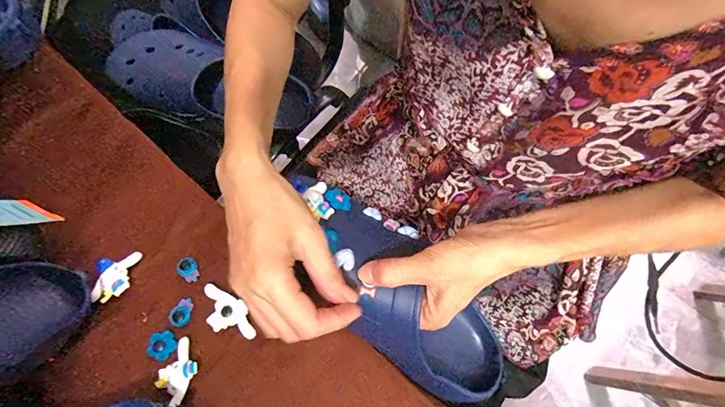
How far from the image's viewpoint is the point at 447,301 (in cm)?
29.7

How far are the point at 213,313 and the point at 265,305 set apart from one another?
15.1cm

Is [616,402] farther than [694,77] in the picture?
Yes

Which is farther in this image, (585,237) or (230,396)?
(230,396)

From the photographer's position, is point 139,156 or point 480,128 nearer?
point 480,128

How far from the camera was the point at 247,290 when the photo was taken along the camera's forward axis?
24.2 cm

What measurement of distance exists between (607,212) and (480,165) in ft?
0.361

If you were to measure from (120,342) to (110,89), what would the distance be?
1.217ft

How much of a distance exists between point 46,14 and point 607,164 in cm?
101.4

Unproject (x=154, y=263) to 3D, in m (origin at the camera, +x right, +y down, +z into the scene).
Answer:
(-0.210, 0.060, 0.392)

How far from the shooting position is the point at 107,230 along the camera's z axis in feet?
1.308

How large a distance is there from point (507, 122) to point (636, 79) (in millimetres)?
96

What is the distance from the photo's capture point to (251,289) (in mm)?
240

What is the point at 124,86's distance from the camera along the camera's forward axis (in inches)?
22.04

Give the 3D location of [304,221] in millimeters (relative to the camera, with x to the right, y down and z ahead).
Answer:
(-39, 12, 266)

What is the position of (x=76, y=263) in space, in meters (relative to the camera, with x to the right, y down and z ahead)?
(-0.273, 0.057, 0.372)

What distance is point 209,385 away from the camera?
1.161ft

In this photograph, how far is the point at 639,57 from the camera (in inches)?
8.05

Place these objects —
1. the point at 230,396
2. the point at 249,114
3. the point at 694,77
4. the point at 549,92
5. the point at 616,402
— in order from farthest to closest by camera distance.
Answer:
the point at 616,402 → the point at 230,396 → the point at 249,114 → the point at 549,92 → the point at 694,77

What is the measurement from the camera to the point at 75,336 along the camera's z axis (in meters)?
0.349

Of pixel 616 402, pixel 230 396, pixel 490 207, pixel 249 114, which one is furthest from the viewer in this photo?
pixel 616 402

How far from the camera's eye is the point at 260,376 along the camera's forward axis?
14.43 inches

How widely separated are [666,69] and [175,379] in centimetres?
42.1
